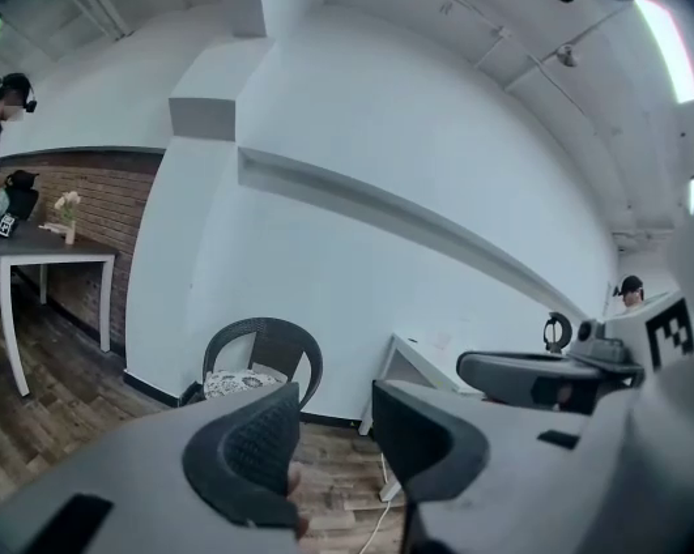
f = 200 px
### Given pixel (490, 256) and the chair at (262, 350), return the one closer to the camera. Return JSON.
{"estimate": "chair at (262, 350)"}

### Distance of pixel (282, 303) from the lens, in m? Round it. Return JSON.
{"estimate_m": 1.04}

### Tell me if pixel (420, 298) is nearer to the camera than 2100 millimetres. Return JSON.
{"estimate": true}

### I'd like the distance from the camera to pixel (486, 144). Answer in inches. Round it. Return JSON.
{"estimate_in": 42}

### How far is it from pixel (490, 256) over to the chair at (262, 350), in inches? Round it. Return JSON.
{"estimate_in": 65}

